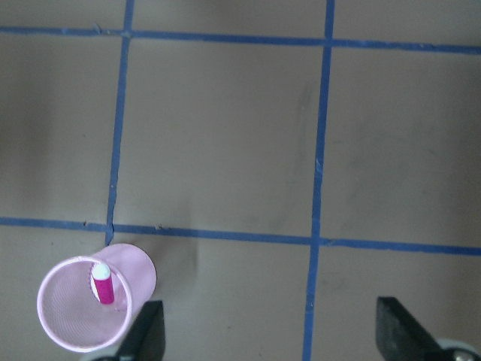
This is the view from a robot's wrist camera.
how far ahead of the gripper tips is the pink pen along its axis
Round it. 6 in
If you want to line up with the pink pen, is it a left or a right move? left
